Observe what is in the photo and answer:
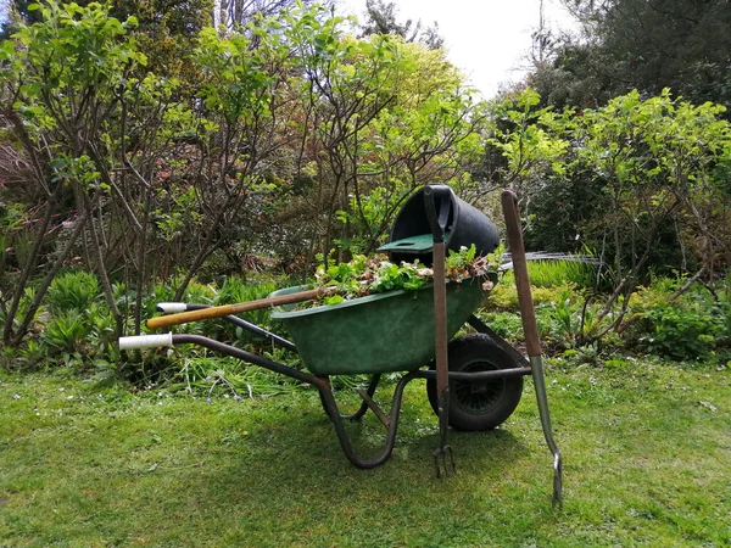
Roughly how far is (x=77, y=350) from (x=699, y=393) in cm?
446

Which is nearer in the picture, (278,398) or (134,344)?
(134,344)

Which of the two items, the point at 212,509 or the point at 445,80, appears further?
the point at 445,80

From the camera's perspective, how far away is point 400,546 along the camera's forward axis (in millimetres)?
1914

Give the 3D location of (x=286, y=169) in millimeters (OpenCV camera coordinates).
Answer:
(-1094, -1450, 7258)

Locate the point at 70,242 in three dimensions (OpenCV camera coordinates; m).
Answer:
(-2.24, -0.24, 3.95)

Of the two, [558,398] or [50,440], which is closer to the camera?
[50,440]

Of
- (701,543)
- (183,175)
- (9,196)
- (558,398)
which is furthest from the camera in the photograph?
(9,196)

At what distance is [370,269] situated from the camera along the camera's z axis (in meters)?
2.65

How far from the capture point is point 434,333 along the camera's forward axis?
244 cm

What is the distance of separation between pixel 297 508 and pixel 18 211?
6.00 m

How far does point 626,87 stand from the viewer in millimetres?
10586

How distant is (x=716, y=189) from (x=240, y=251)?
5.73 metres

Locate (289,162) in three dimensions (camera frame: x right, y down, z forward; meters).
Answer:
(-1.00, -1.46, 6.82)

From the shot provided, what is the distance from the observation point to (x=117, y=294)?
4.68 meters

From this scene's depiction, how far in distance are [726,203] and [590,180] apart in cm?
207

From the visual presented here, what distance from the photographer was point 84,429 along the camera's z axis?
2959 mm

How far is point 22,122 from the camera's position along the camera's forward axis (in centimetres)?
348

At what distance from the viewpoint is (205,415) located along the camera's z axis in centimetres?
314

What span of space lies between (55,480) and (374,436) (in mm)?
1553

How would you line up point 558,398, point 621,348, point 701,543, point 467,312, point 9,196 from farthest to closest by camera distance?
1. point 9,196
2. point 621,348
3. point 558,398
4. point 467,312
5. point 701,543

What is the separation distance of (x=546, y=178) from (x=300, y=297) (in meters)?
6.37

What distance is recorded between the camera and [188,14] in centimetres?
599
